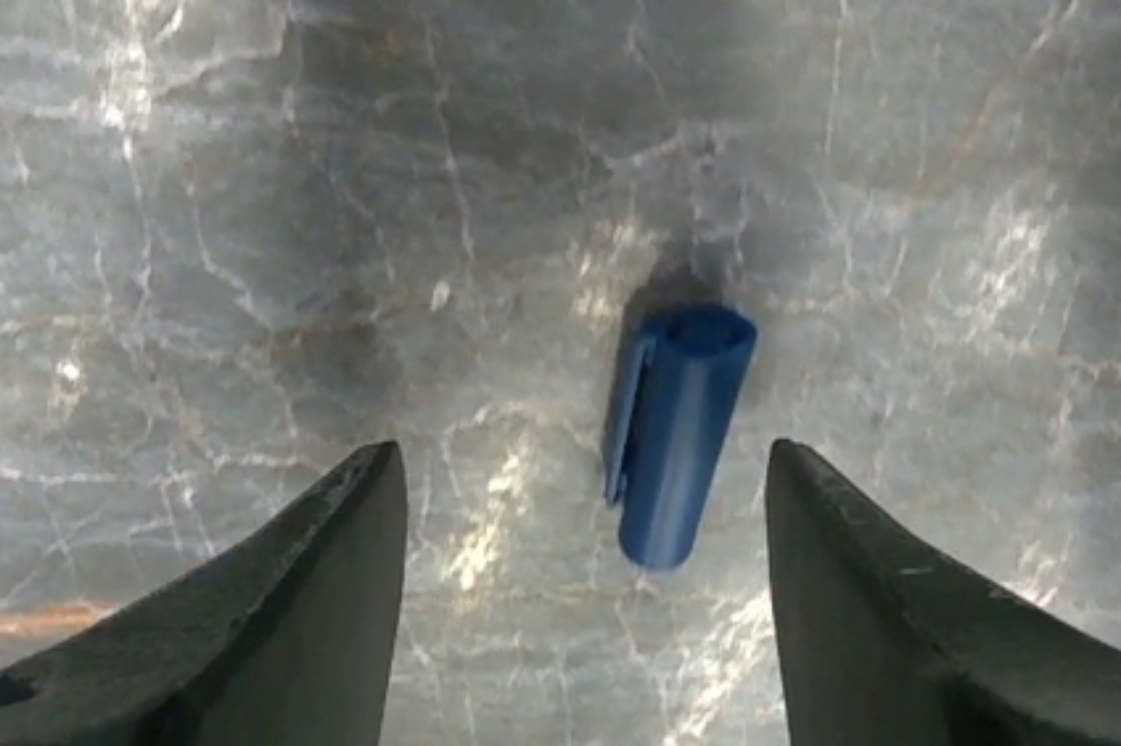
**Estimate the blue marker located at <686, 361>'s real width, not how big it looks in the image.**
about 0.015 meters

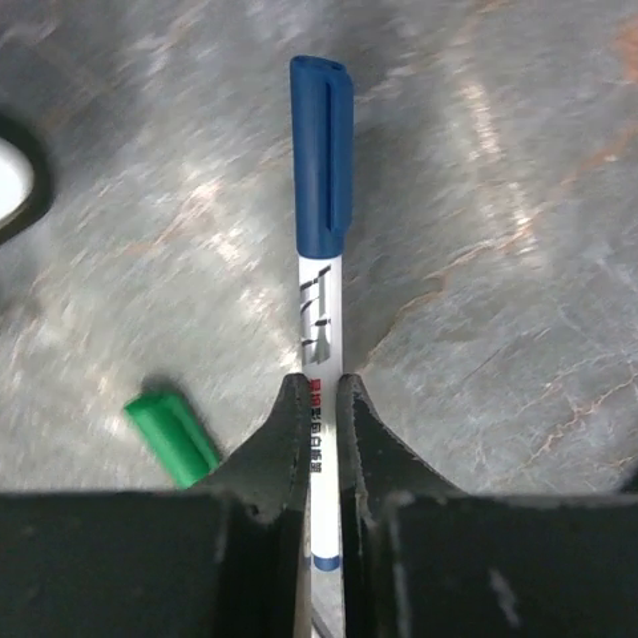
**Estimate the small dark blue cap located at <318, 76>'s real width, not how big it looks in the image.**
about 0.012 meters

